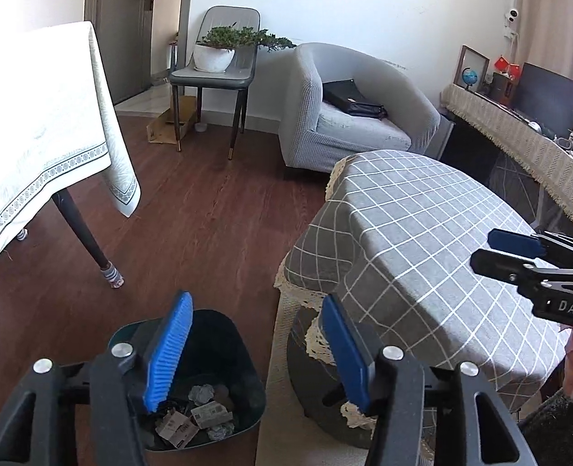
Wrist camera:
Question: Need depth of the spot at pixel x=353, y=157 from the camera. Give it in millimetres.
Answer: 487mm

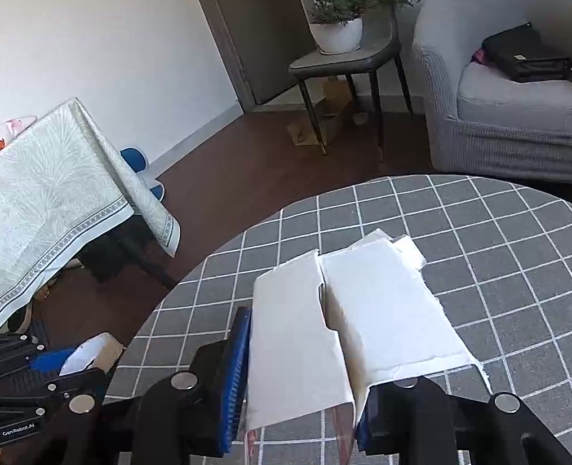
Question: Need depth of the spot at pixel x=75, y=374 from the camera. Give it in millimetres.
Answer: 219mm

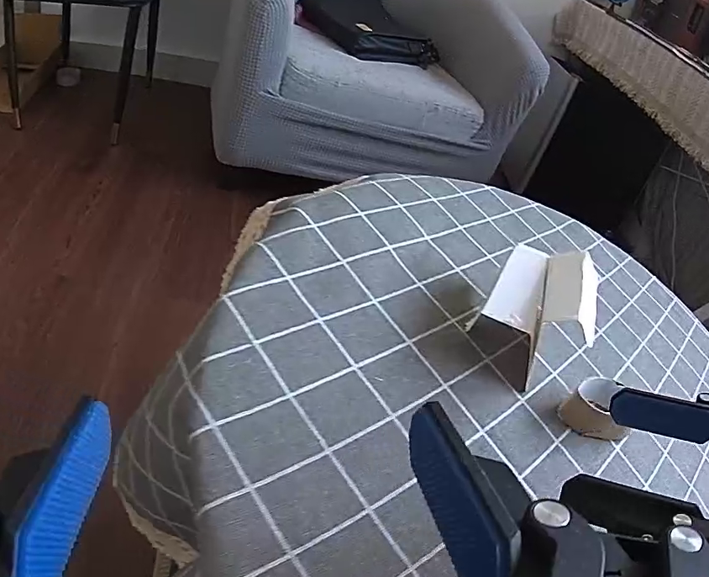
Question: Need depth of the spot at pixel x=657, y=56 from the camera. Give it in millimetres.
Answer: 1099mm

